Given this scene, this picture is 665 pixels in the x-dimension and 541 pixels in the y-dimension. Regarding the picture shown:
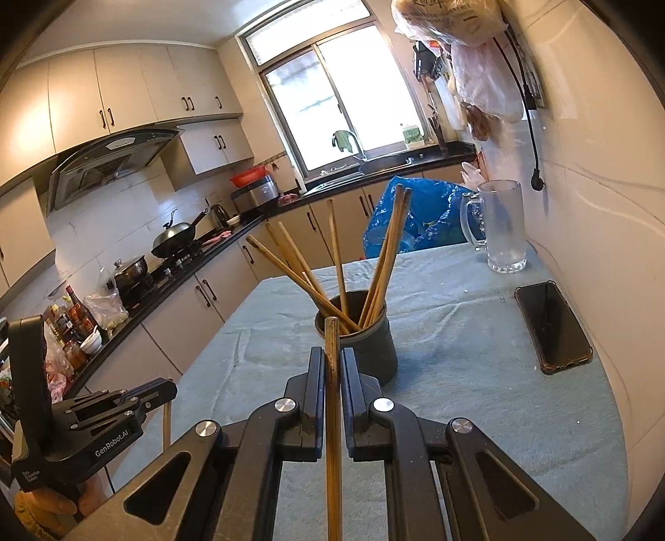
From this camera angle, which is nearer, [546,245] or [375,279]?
[375,279]

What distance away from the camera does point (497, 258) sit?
37.9 centimetres

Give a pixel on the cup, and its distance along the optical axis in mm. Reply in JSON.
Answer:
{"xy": [366, 341], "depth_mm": 259}

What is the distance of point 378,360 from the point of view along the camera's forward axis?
0.913 ft

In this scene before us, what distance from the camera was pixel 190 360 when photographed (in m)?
1.081

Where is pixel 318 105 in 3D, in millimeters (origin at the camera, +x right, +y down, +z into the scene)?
(-81, -1537, 1756)

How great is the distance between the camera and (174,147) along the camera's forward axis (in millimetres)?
1377

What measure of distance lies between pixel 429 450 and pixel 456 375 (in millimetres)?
242

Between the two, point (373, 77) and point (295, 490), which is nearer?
point (295, 490)

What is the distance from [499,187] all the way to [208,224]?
200.2 centimetres

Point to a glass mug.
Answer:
(501, 227)

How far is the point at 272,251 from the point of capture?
1.765 metres

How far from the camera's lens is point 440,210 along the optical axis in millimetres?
754

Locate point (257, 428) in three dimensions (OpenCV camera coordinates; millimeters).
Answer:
(-22, 43, 68)

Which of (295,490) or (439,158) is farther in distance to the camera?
(439,158)

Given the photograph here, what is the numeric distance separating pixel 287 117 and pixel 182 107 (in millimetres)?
964

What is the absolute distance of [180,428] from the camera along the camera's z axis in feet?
1.082

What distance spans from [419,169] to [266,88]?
160.3 cm

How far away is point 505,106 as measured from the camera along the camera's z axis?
0.378 metres
